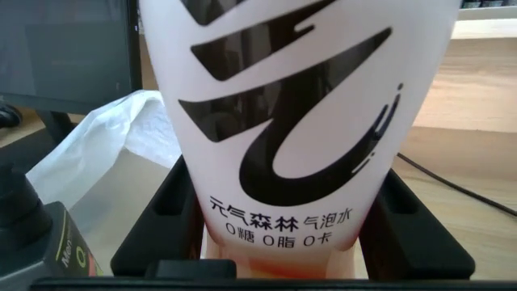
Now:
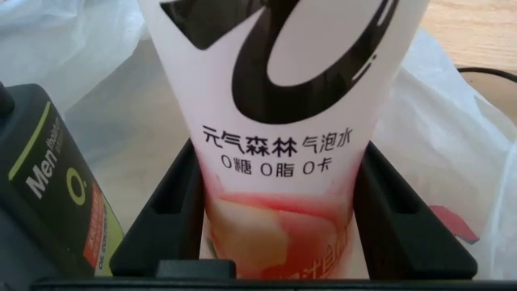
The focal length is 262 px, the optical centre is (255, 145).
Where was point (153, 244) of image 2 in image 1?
on the gripper
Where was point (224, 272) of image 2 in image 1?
on the gripper
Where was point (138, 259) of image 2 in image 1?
on the gripper
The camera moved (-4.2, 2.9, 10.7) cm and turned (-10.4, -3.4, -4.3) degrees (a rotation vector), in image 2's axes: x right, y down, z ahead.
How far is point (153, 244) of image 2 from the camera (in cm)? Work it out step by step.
Match in image 1: it moves with the camera, so can't triangulate
Depth by eye ≈ 6.8 cm
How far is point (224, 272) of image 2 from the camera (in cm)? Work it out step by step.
Match in image 1: it moves with the camera, so can't triangulate
Depth by eye ≈ 5.9 cm
